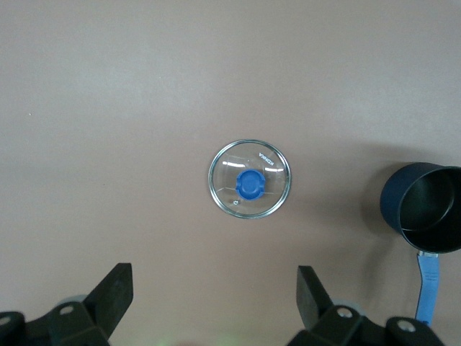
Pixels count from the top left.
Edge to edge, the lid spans 174 millimeters.
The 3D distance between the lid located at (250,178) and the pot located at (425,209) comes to 378 millimeters.
